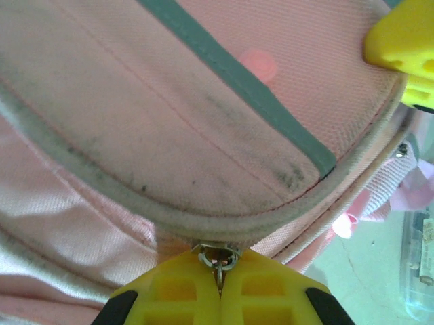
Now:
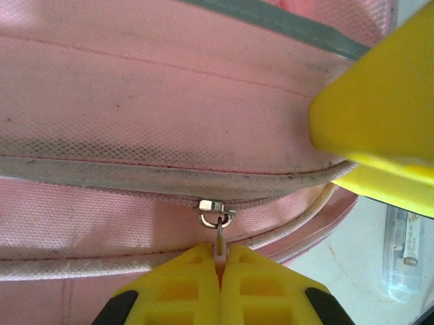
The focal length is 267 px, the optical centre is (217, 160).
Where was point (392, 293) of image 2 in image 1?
[409, 310]
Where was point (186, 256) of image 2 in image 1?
moved
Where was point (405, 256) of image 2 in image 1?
[421, 274]
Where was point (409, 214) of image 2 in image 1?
[424, 235]
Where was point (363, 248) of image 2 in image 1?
[380, 264]
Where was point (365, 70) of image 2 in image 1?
moved
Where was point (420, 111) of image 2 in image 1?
moved
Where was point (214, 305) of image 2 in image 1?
on the gripper
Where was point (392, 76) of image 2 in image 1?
moved
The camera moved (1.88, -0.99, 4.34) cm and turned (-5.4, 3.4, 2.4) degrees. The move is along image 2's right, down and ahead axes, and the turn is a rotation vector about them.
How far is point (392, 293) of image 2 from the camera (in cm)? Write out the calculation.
Match in image 1: (409, 310)
Lens distortion: small
With the camera's turn undone = (409, 310) rotated by (5.4, -3.4, -2.4) degrees = (383, 266)
Disparity in y = 266 − 293 = -27 px
Pixels from centre = 266 − 160 = 106 px
Depth = (focal length × move down − pixels from centre × move ahead) / disparity = (267 × (-0.99) − 106 × 4.34) / (-27) = (-264.33 − 460.04) / (-27) = -724.37 / (-27) = 26.8 cm
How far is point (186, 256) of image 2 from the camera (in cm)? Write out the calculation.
Match in image 1: it moved, so can't triangulate
Depth by eye ≈ 8.2 cm
